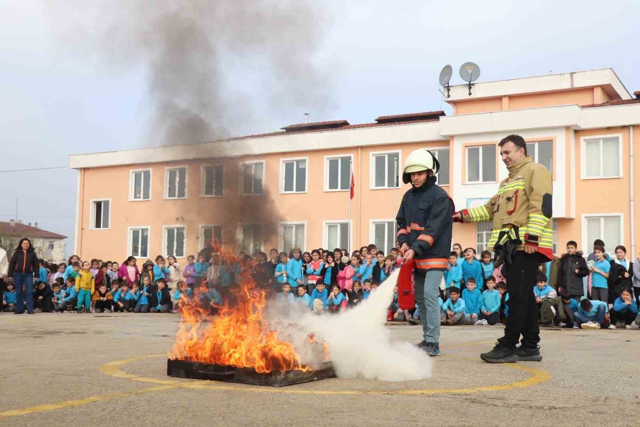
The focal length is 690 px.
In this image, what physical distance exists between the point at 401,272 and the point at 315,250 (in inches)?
408

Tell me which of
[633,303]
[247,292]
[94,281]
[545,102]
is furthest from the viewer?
[545,102]

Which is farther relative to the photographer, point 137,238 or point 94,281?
point 137,238

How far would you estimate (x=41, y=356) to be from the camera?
24.4 feet

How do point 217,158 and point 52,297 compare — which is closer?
point 217,158

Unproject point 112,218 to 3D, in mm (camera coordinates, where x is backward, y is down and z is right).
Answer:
(-36781, 266, -11048)

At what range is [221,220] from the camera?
7457mm

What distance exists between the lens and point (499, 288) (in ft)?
49.9

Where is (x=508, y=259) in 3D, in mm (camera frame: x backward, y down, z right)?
(-7199, 481, 1963)

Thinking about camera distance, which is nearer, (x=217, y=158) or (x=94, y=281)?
(x=217, y=158)

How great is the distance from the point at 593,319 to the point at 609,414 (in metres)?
10.1

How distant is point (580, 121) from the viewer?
25969mm

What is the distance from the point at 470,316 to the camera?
14.8 metres

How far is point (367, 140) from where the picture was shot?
1188 inches

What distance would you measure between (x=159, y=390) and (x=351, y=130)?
1020 inches

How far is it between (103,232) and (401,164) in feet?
55.7

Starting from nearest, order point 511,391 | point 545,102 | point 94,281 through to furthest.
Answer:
1. point 511,391
2. point 94,281
3. point 545,102

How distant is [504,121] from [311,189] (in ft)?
29.5

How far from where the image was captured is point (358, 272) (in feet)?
56.1

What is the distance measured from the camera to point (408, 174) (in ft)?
25.2

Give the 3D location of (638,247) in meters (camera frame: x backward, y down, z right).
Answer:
(-24.50, 1.20, 11.27)

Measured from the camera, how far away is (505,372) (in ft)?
20.6

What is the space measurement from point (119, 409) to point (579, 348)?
6.28m
